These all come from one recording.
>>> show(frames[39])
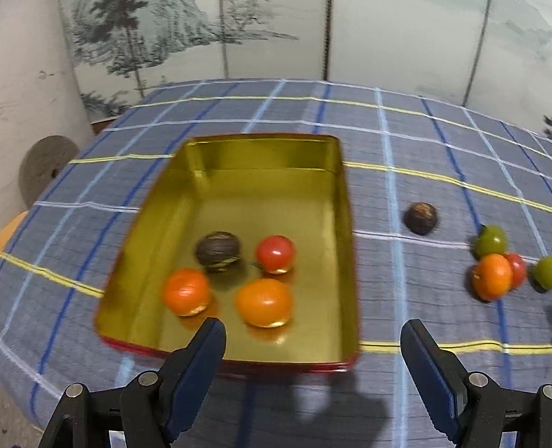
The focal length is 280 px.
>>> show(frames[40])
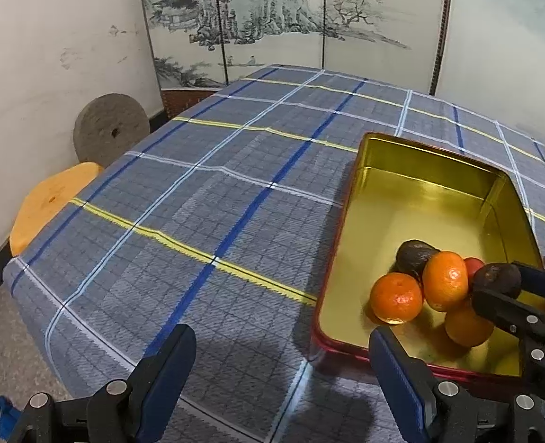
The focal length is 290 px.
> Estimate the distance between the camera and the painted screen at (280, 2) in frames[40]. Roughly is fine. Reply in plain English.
In camera coordinates, the painted screen at (280, 2) in frames[40] has a depth of 97 cm.
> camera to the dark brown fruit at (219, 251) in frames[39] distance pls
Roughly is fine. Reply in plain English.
The camera is separated from the dark brown fruit at (219, 251) in frames[39] by 22 cm.
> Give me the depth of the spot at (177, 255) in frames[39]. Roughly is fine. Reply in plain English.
The distance from the camera to the spot at (177, 255) in frames[39] is 25 cm.
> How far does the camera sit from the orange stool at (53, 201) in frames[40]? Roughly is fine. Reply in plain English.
The orange stool at (53, 201) in frames[40] is at a depth of 60 cm.
